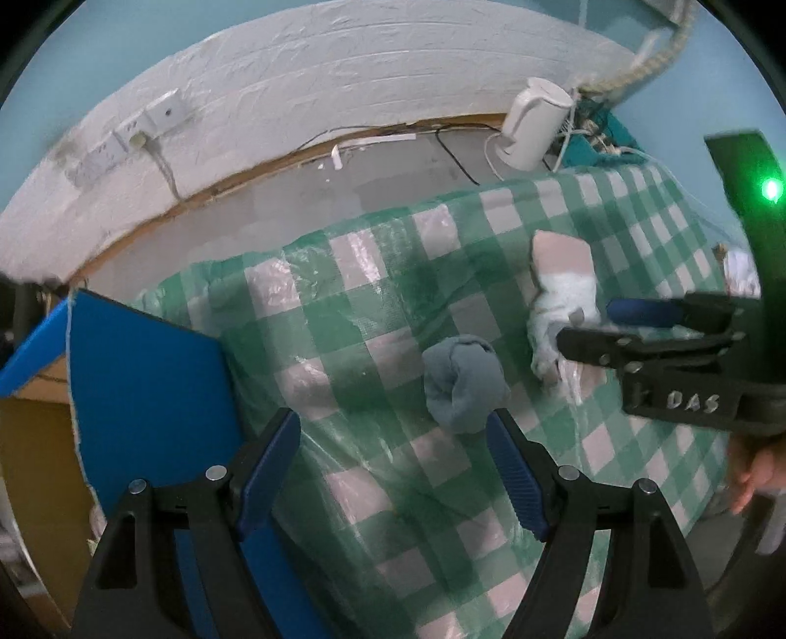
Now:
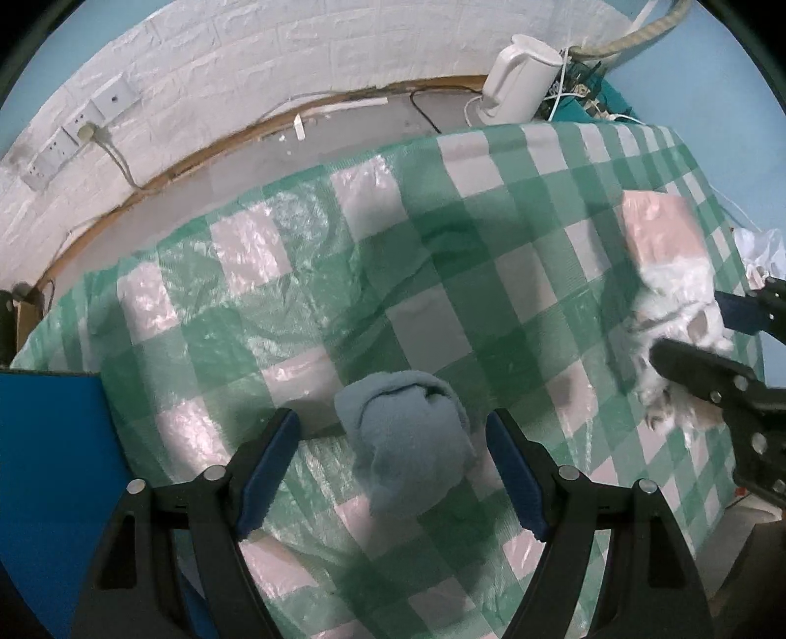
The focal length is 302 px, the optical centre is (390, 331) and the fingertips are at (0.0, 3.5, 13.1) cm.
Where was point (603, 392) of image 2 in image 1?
[597, 378]
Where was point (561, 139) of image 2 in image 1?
[563, 189]
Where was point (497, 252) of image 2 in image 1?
[517, 271]
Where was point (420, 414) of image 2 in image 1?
[483, 358]
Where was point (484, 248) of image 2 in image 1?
[509, 269]
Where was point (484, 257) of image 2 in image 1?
[508, 275]
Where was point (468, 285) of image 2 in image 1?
[499, 292]
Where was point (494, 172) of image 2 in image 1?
[516, 216]
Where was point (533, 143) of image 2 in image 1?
[543, 194]
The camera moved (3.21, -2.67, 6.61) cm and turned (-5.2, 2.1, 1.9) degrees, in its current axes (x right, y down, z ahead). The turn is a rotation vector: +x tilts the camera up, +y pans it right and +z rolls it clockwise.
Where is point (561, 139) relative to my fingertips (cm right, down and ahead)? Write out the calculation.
In image 1: (563, 189)
Lens distortion: too large to triangulate
Depth by eye: about 14.3 cm
Right of the camera: about 11.0 cm
Down from the camera: about -12.4 cm
From the fingertips = (right, down, depth) - fingertips = (11.0, -12.4, 14.3) - (0.0, 3.5, 13.1) = (11.0, -15.9, 1.2) cm
If I closed now, would that point be between the fingertips? no
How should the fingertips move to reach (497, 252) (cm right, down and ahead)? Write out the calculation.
In image 1: (517, 271)
Lens distortion: too large to triangulate
Depth by eye: about 14.0 cm
Right of the camera: about 5.3 cm
Down from the camera: about -3.9 cm
From the fingertips = (right, down, depth) - fingertips = (5.3, -3.9, 14.0) - (0.0, 3.5, 13.1) = (5.3, -7.4, 0.9) cm
If I closed now, would that point be between the fingertips? no
